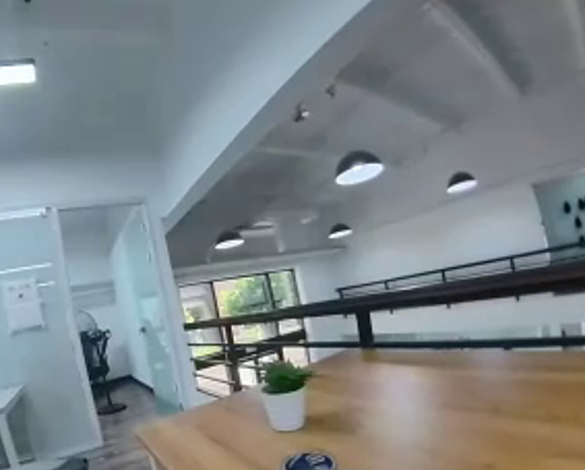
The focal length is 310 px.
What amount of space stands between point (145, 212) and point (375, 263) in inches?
213.87

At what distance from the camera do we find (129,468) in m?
1.636

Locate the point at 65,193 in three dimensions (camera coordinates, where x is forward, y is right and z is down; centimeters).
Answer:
(254.3, -212.2, -51.3)

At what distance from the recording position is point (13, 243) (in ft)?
6.908

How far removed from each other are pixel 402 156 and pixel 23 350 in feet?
22.802

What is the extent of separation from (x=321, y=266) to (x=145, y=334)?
5168 mm

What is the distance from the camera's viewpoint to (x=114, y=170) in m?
2.950

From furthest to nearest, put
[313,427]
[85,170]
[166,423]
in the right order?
[85,170] > [166,423] > [313,427]

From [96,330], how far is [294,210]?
465.6 centimetres

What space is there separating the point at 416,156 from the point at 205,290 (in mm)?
4857

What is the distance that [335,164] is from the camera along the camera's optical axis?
648.0cm

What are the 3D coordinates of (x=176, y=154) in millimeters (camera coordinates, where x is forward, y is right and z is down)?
(2871, -1044, -799)

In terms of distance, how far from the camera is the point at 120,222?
3.598 meters

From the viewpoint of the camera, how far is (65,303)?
226.9 cm

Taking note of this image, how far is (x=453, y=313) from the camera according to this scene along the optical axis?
595.4 centimetres

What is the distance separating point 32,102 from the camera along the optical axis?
2.371 metres

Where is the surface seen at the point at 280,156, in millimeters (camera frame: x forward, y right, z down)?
(5651, -185, -1361)

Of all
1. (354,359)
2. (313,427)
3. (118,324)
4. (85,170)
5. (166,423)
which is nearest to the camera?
(313,427)

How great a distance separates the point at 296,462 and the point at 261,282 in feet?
20.600

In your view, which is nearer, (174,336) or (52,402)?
(52,402)

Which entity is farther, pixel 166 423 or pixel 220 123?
pixel 220 123

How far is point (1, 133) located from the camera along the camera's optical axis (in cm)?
224.8

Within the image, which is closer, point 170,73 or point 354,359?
point 354,359
